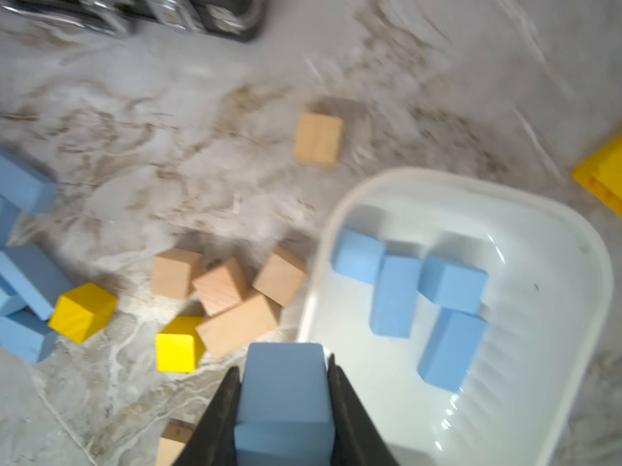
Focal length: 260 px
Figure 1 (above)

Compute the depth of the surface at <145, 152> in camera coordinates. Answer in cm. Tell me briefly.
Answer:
Approximately 20 cm.
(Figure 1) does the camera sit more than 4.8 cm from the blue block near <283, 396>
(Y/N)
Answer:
Y
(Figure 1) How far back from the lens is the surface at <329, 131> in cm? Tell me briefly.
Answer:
Maybe 18 cm.
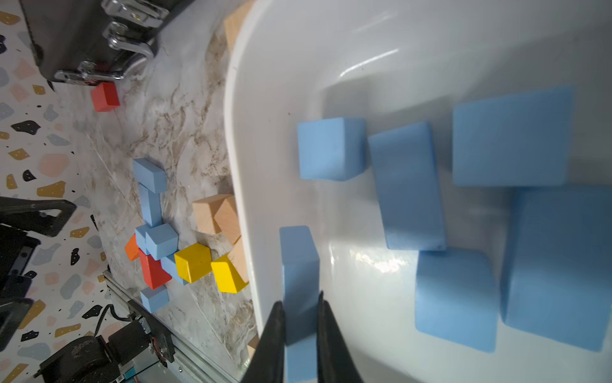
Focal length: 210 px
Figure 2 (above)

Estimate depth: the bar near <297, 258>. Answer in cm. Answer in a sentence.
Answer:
It's about 8 cm away.
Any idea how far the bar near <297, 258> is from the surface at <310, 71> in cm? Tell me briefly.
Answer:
Estimated: 9 cm.
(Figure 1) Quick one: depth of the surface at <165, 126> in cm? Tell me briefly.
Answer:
20 cm from the camera.
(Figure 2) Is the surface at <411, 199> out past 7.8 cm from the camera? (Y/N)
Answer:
Y
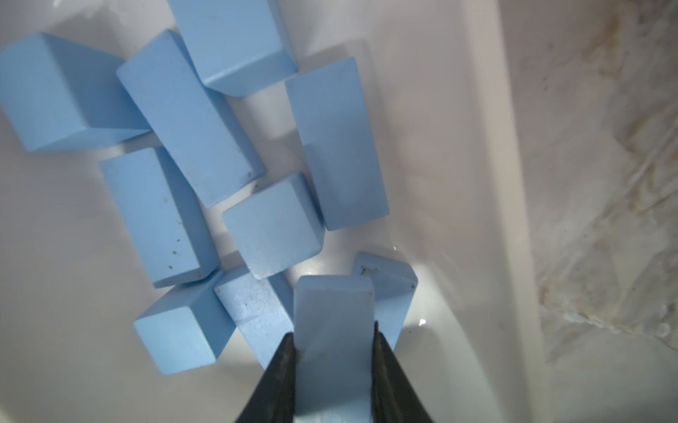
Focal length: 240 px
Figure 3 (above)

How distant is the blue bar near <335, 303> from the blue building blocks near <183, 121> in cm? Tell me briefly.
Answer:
Around 9 cm, point to point.
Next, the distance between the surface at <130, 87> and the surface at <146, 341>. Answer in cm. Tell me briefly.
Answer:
10 cm
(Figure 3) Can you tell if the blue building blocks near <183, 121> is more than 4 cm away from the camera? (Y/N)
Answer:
Y
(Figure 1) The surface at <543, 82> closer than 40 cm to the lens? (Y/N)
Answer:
Y
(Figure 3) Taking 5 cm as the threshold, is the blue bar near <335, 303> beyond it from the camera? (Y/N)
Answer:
Y
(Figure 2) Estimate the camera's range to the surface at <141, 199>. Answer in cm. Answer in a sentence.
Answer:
The depth is 32 cm.
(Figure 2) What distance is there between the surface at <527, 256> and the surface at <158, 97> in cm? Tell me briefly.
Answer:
Around 34 cm.
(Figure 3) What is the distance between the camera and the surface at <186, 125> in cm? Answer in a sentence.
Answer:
I'd say 10 cm.
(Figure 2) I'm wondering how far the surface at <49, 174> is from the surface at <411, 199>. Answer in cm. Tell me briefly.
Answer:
Straight line: 85 cm.
